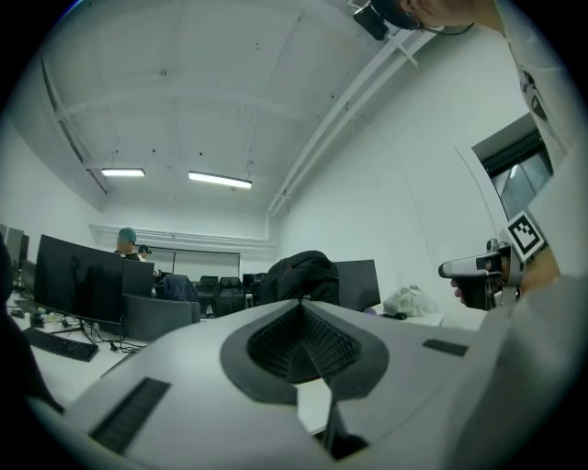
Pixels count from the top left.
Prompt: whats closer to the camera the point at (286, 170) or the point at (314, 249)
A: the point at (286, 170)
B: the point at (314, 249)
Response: B

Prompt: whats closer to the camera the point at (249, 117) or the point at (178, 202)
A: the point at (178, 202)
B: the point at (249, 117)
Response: B

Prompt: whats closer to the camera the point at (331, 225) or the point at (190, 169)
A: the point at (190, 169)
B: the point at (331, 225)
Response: B

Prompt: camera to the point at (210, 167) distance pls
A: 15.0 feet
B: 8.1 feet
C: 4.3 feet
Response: B

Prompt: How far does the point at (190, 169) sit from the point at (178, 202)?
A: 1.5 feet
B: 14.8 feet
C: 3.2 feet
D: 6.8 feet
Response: C

